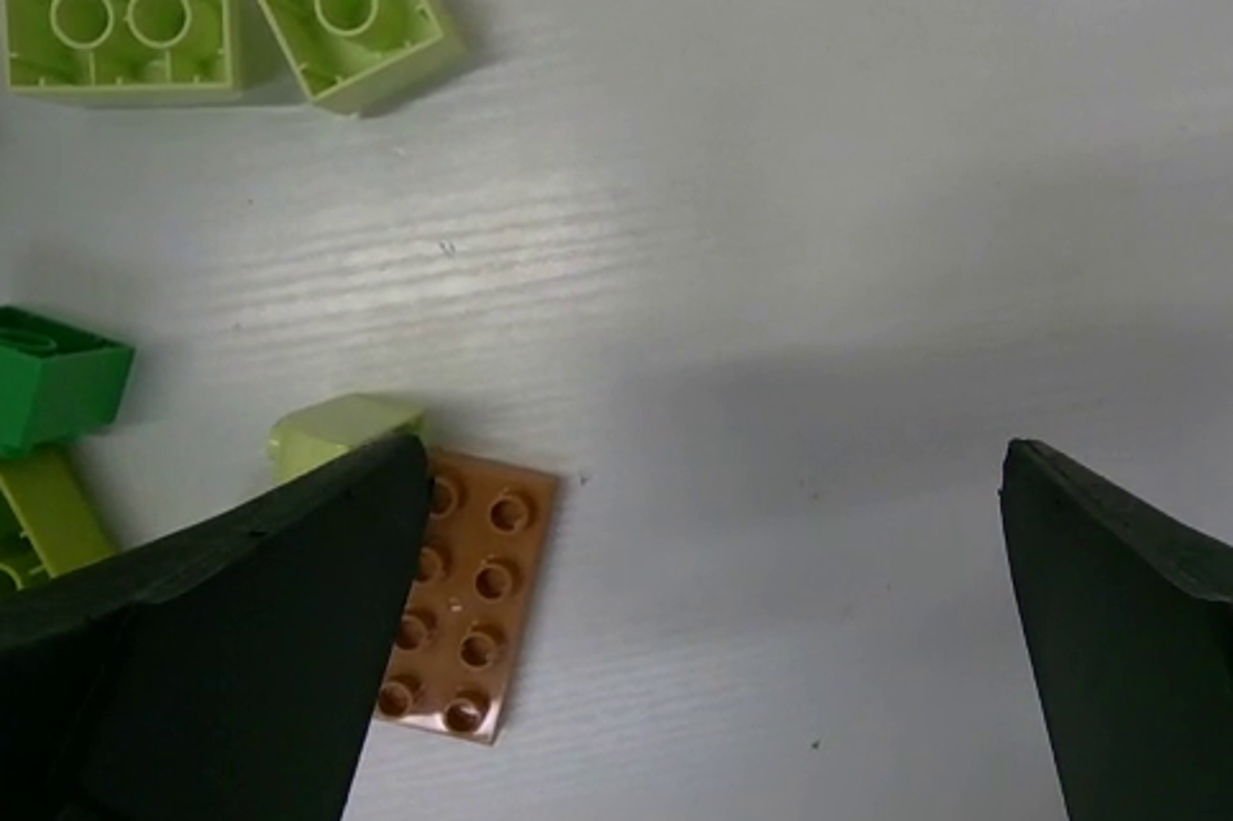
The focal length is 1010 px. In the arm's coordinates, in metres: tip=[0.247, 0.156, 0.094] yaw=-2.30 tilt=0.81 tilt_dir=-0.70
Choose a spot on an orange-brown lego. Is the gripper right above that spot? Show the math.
Orange-brown lego: pixel (464, 599)
Going straight down, the gripper lands at: (738, 395)
Offset right in the picture ≈ -0.063 m
Offset up in the picture ≈ -0.045 m
Picture right, in the arm's axes = (cos(yaw), sin(yaw)) = (cos(-2.30), sin(-2.30)) = (-0.666, -0.746)
Picture up, in the arm's axes = (-sin(yaw), cos(yaw)) = (0.746, -0.666)
Move = offset right × picture right + offset up × picture up = -0.063 × (-0.666, -0.746) + (-0.045) × (0.746, -0.666) = (0.008, 0.077) m
Goal = tip + move = (0.247, 0.156) + (0.008, 0.077) = (0.255, 0.233) m
Length of the move = √(0.008² + 0.077²) = 0.077 m
Lined up (within 0.02 m)? 0.077 ≥ 0.02, so no
